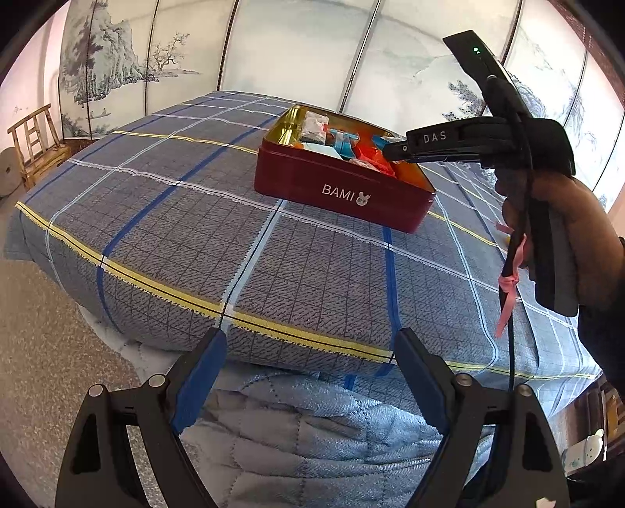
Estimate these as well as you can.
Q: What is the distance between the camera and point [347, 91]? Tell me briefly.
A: Depth: 0.691 m.
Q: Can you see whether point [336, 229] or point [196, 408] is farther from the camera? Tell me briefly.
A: Point [336, 229] is further away.
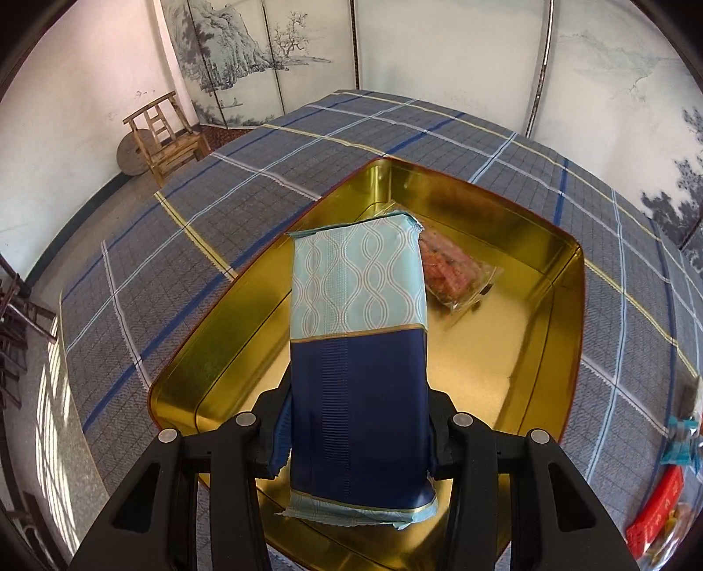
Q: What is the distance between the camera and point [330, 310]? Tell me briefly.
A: Depth: 0.097 m.
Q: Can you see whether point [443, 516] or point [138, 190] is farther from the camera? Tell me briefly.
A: Point [138, 190] is further away.
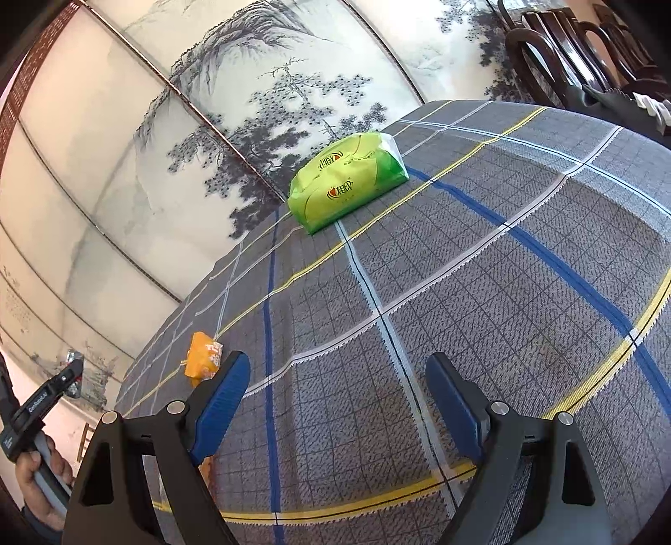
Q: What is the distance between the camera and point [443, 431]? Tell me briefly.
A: Depth: 0.095 m.
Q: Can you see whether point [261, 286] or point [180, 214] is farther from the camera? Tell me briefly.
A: Point [180, 214] is further away.
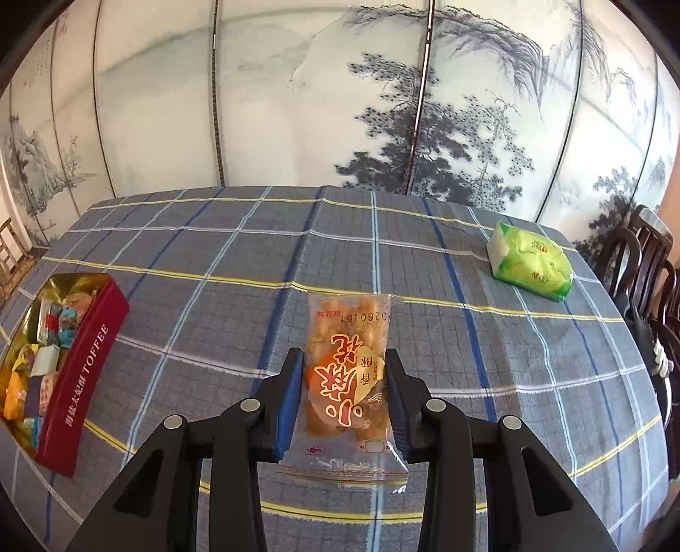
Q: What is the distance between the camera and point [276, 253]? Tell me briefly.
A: Depth: 0.333 m.
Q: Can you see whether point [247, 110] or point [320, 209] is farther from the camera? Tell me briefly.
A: Point [247, 110] is further away.
